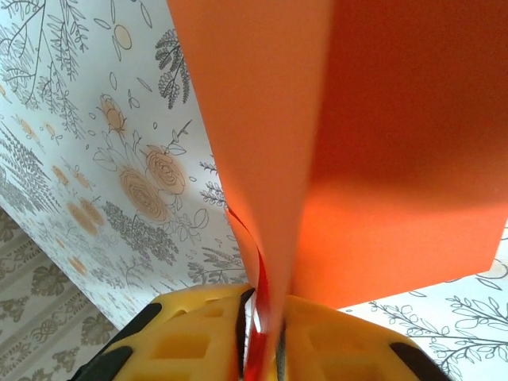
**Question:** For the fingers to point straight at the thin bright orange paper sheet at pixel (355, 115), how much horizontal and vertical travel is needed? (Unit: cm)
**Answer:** right by 2.5 cm, up by 5.5 cm

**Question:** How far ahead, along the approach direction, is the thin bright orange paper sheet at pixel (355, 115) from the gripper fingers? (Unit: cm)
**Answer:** 1.3 cm

